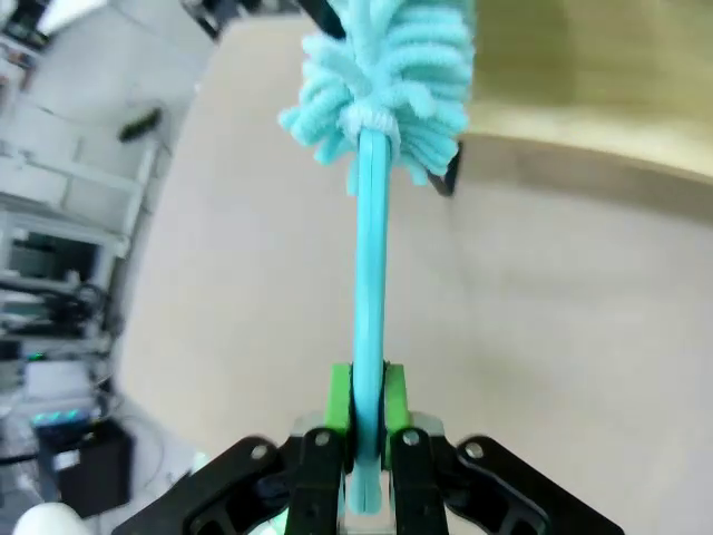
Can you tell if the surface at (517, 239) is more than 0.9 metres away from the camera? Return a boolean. False
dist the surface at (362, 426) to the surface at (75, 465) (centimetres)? ~197.8 centimetres
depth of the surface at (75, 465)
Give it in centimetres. ~136.2 centimetres
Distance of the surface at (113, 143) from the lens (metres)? ~2.029 metres
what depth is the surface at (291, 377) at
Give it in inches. ~17.2 inches
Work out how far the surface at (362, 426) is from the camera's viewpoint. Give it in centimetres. ~12.8 centimetres
